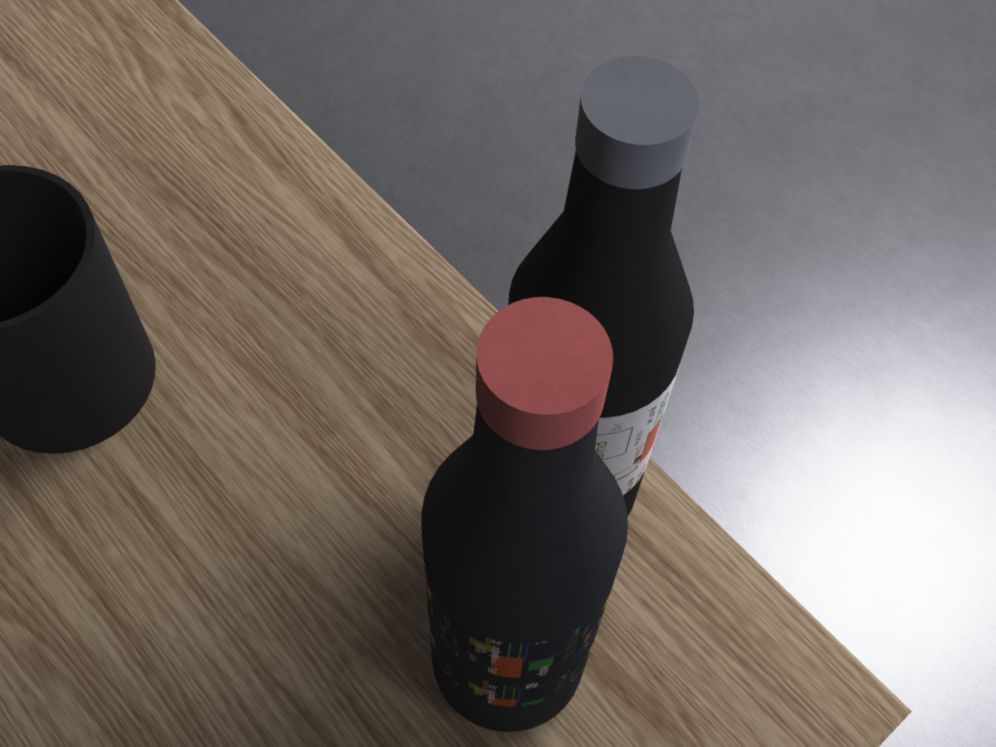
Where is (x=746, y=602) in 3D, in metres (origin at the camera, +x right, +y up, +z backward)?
(0.101, -0.093, -0.464)

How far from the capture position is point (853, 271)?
1.434 metres

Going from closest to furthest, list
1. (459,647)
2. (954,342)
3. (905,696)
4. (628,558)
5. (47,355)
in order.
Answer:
(459,647) < (47,355) < (628,558) < (905,696) < (954,342)

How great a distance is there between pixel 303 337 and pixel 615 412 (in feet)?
0.648

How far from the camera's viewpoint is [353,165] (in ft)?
4.911

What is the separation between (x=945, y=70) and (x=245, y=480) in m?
1.427

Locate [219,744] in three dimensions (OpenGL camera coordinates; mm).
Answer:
(-105, -140, -431)

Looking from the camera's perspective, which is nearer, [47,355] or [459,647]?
[459,647]

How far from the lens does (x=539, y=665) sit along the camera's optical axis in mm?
359

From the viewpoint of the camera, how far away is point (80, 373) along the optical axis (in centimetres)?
44.9

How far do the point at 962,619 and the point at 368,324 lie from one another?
926 mm

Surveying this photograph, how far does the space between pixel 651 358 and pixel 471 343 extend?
0.590 ft

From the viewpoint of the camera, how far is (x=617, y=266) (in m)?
0.325

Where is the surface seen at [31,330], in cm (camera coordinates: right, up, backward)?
(-16.8, 1.5, -41.3)

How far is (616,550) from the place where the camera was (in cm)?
32.1

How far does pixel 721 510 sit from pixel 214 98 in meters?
0.836

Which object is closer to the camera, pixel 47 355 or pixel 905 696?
pixel 47 355

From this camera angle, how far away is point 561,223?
335 millimetres

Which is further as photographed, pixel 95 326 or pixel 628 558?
pixel 628 558

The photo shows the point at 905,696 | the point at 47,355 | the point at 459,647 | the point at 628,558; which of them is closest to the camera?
the point at 459,647

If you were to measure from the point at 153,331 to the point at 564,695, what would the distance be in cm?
24.9

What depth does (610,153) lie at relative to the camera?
28.7cm

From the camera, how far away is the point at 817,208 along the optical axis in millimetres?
1482
